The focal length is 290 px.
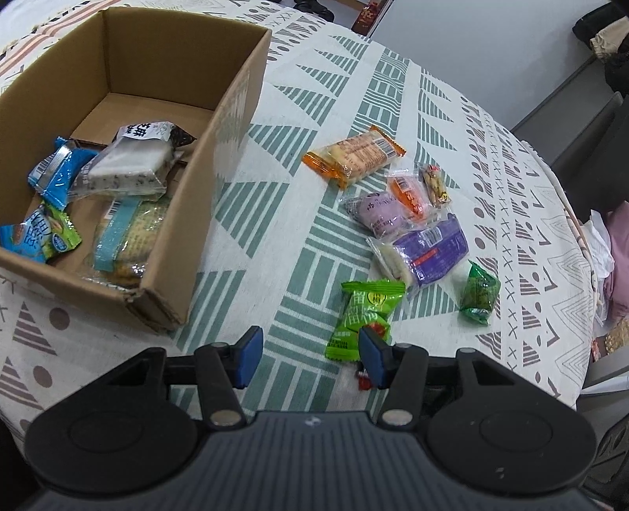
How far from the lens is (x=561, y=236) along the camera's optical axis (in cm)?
37.0

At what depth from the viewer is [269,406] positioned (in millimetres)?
165

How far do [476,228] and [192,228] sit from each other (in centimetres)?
31.0

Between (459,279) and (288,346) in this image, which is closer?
(288,346)

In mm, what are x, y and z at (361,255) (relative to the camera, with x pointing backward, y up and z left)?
(-227, 5, -39)

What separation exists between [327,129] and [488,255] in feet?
0.76

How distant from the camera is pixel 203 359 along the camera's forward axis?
0.09m

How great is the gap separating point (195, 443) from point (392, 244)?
18.4cm

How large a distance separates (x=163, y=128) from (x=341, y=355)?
0.628 feet

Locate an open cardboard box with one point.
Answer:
(220, 157)

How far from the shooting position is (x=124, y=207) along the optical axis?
0.479 ft

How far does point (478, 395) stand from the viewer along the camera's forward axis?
6.1 centimetres

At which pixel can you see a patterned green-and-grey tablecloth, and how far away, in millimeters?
(275, 165), 235 millimeters

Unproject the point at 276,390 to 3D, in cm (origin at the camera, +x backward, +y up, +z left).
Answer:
(-17.0, -8.1, 2.2)

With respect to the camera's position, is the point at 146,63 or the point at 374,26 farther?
the point at 374,26

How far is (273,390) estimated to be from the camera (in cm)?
17.0

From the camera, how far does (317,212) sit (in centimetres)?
23.1

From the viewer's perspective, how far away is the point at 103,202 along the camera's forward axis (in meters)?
0.16

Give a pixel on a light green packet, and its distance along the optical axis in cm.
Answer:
[364,315], 18.3 cm

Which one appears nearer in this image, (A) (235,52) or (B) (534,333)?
(A) (235,52)
